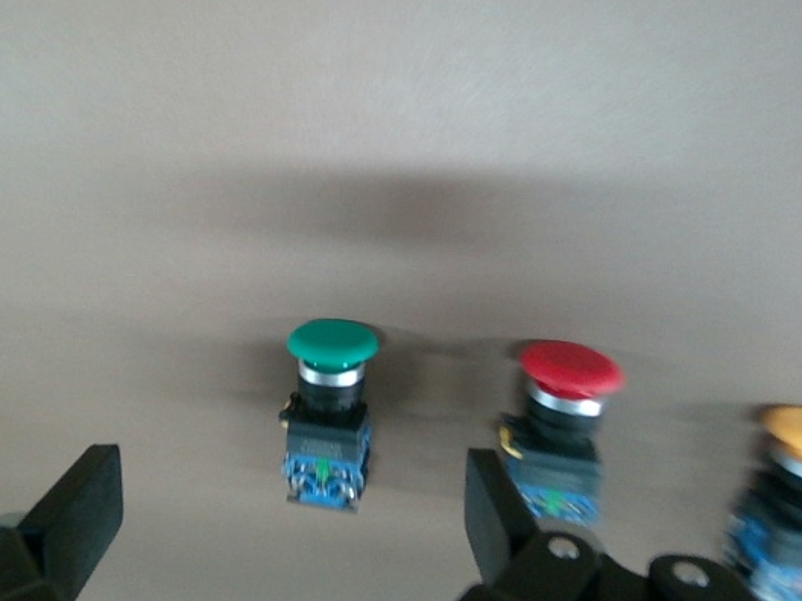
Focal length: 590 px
[request] How far ahead of your fingertips is the red-capped button at <562, 422>, counting only the way the gripper faces? Give it in cm.
[reply] approximately 6.7 cm
[request] Quick check: fingertips to the green-capped button at <331, 405>, along the approach axis, how far? Give it in cm.
[reply] approximately 8.6 cm
[request] What would it take, sideways and vertically, for the arm to point at the yellow-capped button at <783, 489>? Give it in cm.
[reply] right by 19.1 cm, down by 4.5 cm
[request] does the gripper need to shift left to line up with the red-capped button at <562, 422>
Answer yes or no.
[reply] no
[request] The yellow-capped button at <783, 489>: still ahead of the fingertips after they advance 10 cm in the direction they face? Answer yes or no.
[reply] no
[request] Sideways move to line up with the green-capped button at <331, 405>, please. Give it in cm.
[reply] right by 0.9 cm
